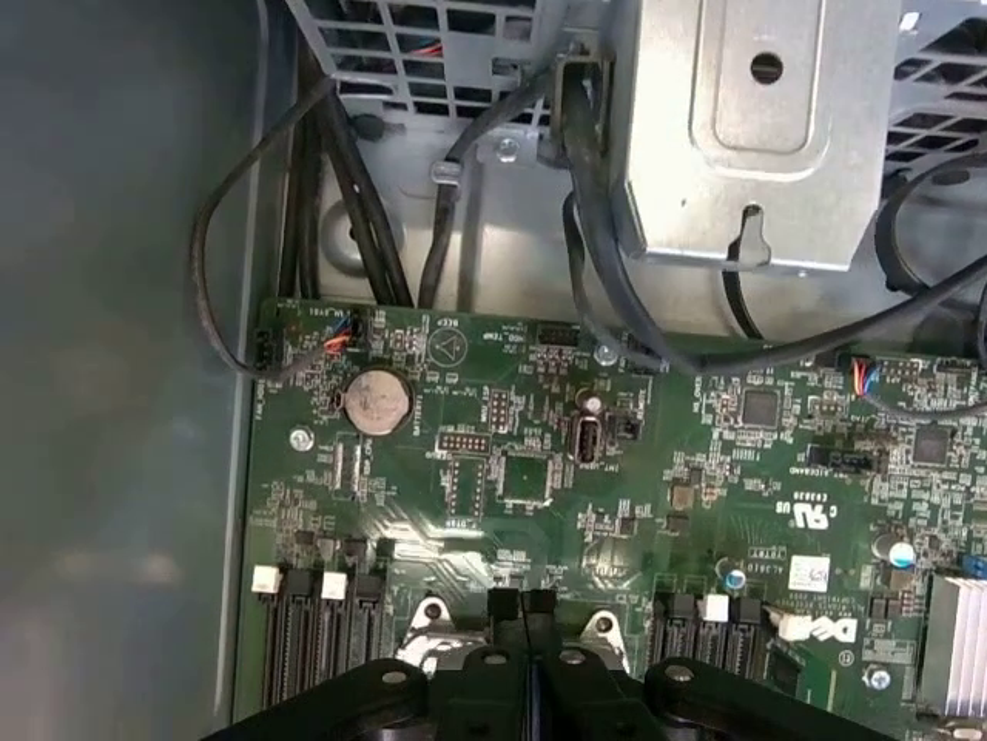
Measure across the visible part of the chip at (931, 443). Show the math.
Real span ≈ 1.3 cm
Edges: (929, 463), (934, 425)
Span in pixels = √((934 − 929)² + (463 − 425)²) = 38 px
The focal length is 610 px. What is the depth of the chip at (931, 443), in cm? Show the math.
Depth = focal length × real span ÷ span in pixels = 610 × 1.3 ÷ 38 = 20.9 cm
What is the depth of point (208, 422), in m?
0.169
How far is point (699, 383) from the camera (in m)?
0.197
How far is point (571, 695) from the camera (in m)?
0.097
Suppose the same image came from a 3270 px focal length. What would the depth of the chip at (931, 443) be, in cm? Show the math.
Depth = focal length × real span ÷ span in pixels = 3270 × 1.3 ÷ 38 = 111.9 cm
